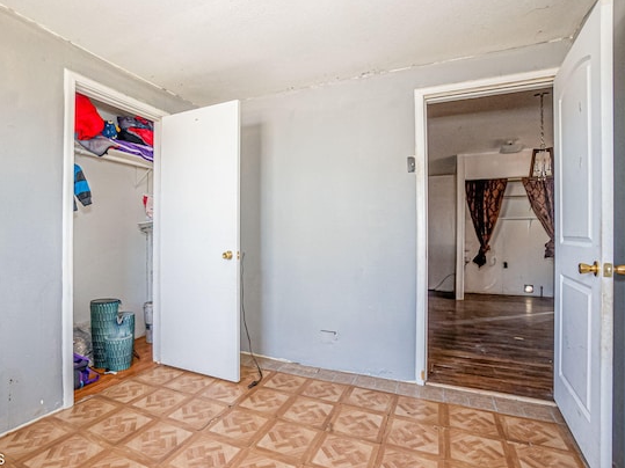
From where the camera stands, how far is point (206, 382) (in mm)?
2364

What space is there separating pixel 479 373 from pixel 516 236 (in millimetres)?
4289

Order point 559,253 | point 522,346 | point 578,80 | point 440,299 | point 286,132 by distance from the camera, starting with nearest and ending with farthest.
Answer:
point 578,80, point 559,253, point 286,132, point 522,346, point 440,299

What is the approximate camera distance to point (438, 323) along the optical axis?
4231 millimetres

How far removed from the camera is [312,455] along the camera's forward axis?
1.59 metres

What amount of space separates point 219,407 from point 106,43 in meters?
2.37

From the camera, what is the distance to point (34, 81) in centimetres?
178

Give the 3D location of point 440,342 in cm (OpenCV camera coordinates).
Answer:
(129, 111, 344)

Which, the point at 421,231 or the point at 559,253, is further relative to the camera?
the point at 421,231

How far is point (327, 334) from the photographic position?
2.64 metres

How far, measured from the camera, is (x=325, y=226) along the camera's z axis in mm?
2648

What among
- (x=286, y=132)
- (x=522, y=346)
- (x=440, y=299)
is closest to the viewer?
(x=286, y=132)

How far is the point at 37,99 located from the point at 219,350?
194 cm

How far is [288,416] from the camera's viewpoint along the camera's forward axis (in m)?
1.94

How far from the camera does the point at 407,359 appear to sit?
2418 mm

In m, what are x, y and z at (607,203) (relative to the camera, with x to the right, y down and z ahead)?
(1.17, -0.12, 1.38)

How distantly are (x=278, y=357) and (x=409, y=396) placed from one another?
3.61ft

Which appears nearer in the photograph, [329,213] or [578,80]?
[578,80]

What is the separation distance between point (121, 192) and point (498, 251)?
609 centimetres

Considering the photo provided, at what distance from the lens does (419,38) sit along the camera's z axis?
2.05 m

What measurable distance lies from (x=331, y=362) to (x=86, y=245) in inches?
93.0

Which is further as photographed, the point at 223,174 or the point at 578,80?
the point at 223,174

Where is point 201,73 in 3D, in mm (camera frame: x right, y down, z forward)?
(-835, -1198, 2420)
